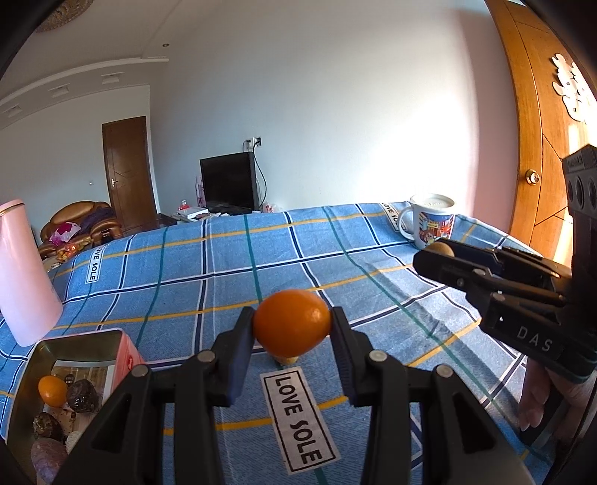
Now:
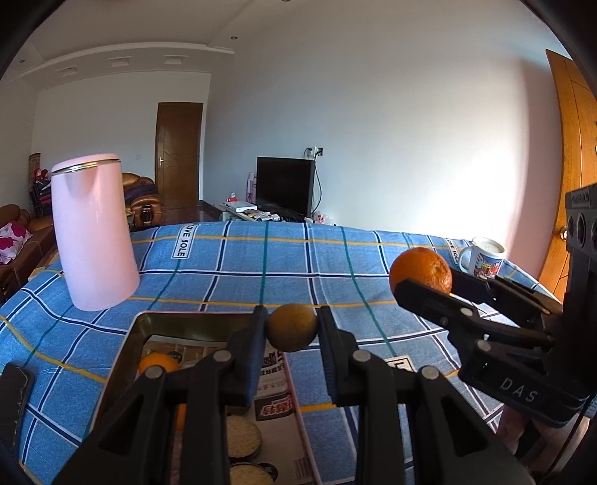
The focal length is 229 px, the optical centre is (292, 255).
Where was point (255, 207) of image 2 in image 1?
[206, 210]
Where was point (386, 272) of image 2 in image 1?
[299, 256]
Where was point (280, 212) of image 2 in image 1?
[230, 211]
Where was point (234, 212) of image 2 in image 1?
[186, 219]
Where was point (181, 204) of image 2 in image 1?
[141, 221]
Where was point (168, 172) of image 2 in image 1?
[122, 192]
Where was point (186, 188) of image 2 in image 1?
[142, 205]
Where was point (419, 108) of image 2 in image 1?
[350, 76]
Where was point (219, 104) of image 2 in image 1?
[160, 114]
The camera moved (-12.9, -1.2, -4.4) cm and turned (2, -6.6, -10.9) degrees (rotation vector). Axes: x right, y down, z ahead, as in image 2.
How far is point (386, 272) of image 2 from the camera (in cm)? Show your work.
In image 1: (299, 256)
Lens distortion: too large to triangulate
Depth ~ 41.1 cm
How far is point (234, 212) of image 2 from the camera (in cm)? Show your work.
In image 1: (186, 219)
Lens distortion: too large to triangulate
Depth ~ 210.4 cm
